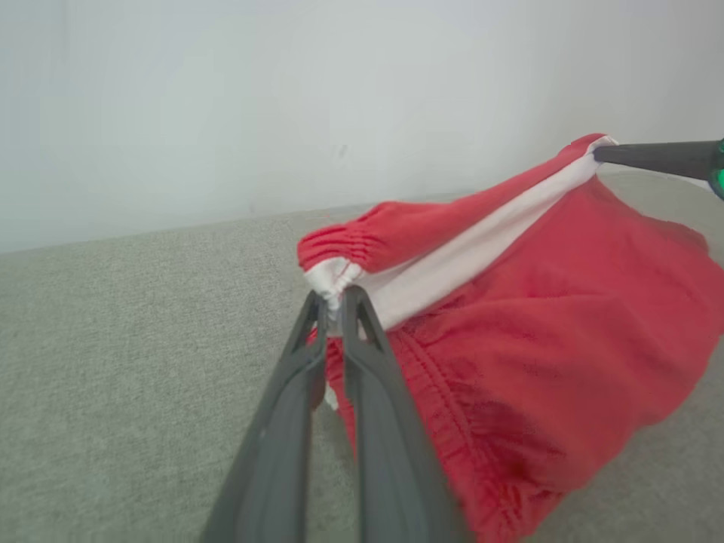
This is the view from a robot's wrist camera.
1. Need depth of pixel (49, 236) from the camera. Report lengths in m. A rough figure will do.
0.37 metres
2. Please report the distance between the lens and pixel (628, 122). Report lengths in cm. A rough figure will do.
67 centimetres
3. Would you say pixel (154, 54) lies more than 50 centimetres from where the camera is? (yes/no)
no
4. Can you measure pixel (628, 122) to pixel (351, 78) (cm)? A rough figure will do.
53 centimetres
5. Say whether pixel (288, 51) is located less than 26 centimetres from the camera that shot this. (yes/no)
no
